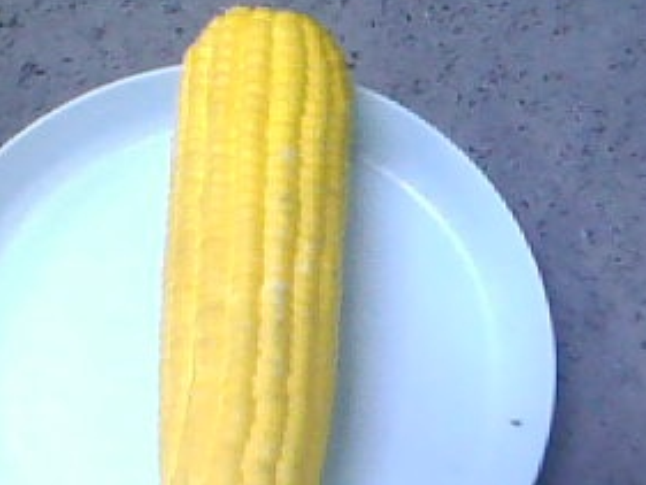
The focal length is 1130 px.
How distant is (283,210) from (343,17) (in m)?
0.11

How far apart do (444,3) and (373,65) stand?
0.03m

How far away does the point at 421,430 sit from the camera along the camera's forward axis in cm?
32.2

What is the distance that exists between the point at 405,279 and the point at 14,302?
116 mm

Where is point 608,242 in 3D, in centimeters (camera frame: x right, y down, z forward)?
(8.8, 0.0, 34.9)

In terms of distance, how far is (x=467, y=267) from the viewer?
33.5cm

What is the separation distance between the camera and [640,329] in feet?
1.11

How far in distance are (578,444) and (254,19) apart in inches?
5.96

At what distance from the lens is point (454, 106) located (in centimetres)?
36.5

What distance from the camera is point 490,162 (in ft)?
1.17

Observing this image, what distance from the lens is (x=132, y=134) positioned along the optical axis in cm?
34.9

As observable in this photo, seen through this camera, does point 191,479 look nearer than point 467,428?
Yes

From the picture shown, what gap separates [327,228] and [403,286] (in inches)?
1.89

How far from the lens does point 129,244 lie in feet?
1.12

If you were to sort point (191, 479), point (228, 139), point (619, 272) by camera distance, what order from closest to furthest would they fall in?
point (191, 479) < point (228, 139) < point (619, 272)

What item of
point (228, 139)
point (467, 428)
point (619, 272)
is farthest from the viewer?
point (619, 272)

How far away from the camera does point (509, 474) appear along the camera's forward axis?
30.7cm

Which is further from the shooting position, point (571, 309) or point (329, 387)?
point (571, 309)

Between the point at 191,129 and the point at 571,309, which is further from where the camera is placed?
the point at 571,309

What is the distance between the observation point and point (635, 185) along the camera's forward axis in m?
0.36

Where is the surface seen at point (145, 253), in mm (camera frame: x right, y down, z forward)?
(-54, 3, 342)

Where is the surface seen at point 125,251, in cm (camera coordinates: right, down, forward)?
(-6.0, 0.3, 34.2)

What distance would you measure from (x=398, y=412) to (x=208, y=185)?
0.286 ft
